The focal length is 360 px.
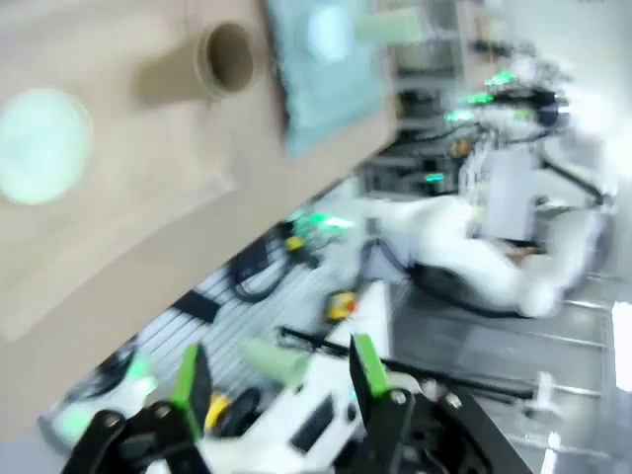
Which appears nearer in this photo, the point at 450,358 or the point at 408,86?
the point at 408,86

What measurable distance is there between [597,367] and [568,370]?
0.383 m

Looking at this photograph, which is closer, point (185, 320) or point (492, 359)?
point (185, 320)

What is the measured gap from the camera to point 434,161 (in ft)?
8.219

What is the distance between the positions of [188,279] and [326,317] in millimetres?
725

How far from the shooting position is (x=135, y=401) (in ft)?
1.763

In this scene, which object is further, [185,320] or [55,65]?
[185,320]

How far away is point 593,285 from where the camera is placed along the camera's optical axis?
354.8 centimetres

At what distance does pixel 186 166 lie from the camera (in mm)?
505

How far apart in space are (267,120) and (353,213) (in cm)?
47.6

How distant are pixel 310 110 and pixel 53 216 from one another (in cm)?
51.3

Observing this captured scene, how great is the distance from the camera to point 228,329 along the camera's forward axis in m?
0.833

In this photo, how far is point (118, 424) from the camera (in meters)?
0.085

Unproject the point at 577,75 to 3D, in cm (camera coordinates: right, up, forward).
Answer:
(347.2, 218.1, 332.0)

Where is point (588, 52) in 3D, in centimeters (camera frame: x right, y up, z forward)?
(352.9, 241.7, 303.6)

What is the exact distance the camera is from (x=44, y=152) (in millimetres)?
313

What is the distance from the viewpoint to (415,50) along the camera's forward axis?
310.1 cm
